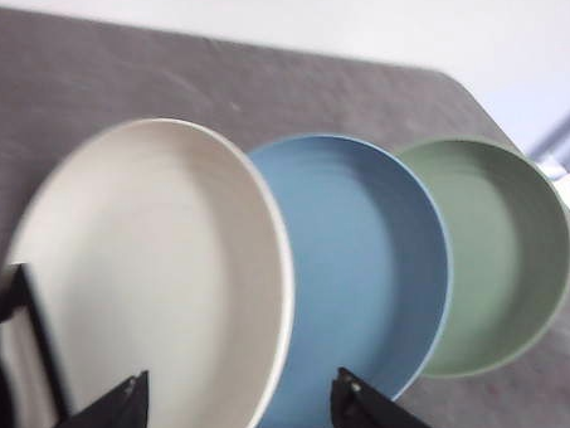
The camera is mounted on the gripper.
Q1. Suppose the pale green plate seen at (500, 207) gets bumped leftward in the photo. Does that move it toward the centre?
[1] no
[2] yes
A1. 2

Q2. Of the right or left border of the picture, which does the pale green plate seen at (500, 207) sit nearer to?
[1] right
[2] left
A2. 1

